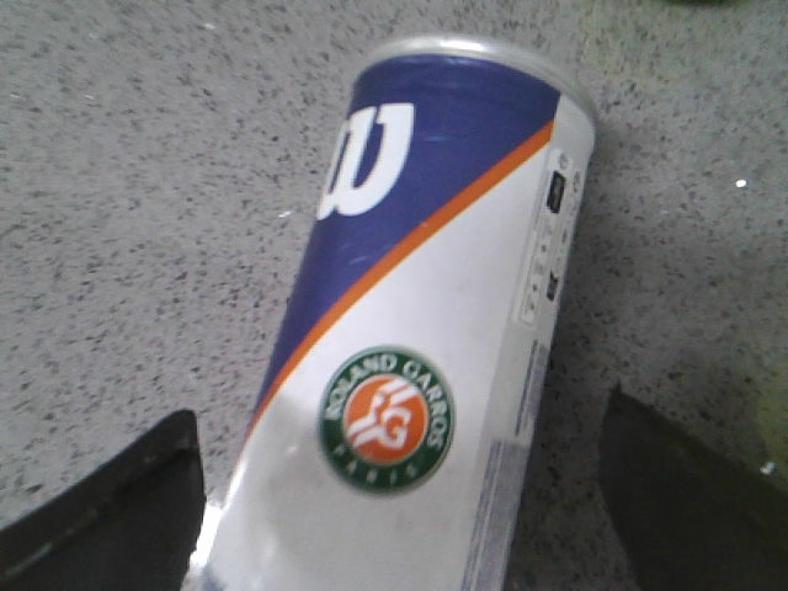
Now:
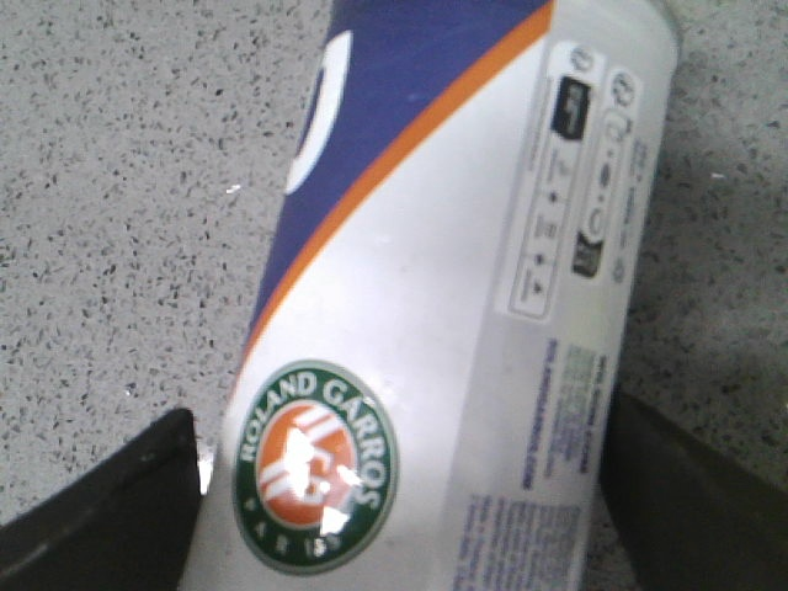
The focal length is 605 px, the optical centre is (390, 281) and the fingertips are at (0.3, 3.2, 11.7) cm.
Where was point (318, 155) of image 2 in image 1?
[385, 192]
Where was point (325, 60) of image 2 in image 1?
[382, 120]
